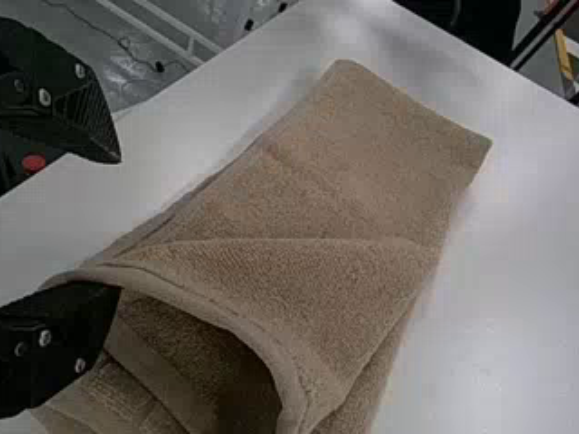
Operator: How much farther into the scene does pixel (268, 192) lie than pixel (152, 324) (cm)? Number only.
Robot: 8.6
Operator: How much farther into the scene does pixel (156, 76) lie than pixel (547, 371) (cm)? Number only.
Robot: 129.5
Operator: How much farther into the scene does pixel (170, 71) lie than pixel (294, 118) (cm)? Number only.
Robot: 129.8
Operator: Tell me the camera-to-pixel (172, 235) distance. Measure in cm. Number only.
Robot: 24.3
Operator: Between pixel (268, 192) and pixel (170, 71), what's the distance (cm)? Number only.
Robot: 157.1
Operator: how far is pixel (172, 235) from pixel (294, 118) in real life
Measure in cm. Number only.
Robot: 16.8
